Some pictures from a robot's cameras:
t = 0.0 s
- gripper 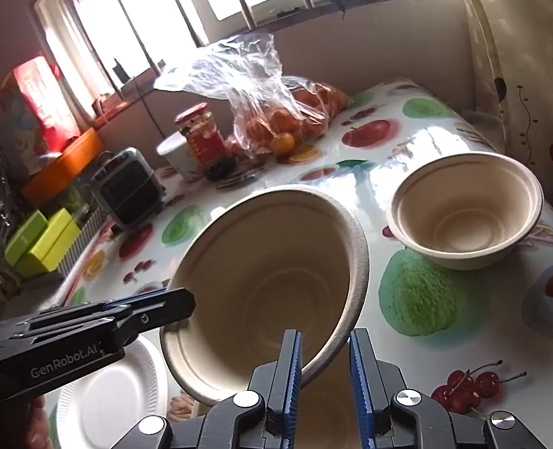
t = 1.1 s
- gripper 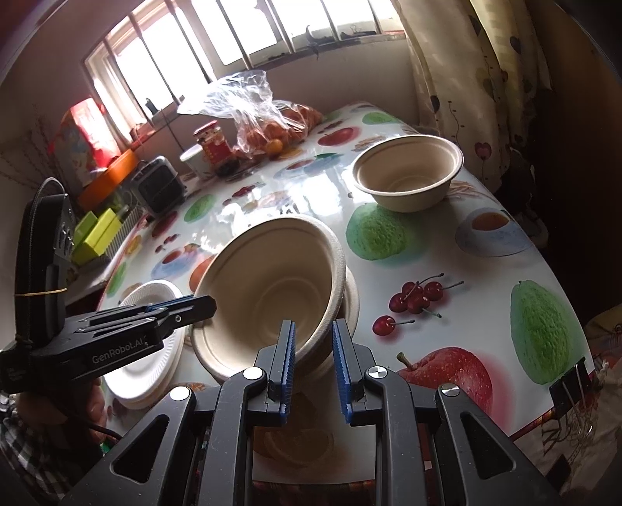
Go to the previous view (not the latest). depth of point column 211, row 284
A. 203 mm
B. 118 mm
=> A. 203 mm
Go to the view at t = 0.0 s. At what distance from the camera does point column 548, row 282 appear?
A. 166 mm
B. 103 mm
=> A. 166 mm
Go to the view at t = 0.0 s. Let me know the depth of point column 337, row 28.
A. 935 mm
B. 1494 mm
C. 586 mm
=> C. 586 mm
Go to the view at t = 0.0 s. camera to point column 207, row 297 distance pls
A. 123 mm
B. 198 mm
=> B. 198 mm
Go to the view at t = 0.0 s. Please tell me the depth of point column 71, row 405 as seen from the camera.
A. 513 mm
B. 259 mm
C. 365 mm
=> B. 259 mm
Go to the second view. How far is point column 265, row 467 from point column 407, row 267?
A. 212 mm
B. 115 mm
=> A. 212 mm
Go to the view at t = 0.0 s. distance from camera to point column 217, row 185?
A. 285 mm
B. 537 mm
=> B. 537 mm
